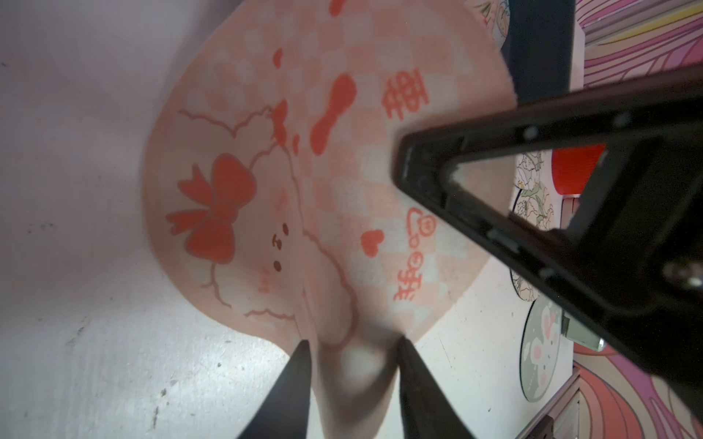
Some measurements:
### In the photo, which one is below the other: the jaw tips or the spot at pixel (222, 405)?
the spot at pixel (222, 405)

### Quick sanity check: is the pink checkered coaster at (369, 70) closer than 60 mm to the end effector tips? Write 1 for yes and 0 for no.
0

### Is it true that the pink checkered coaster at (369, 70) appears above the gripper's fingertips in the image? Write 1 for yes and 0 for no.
1

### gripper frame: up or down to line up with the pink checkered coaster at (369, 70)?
up

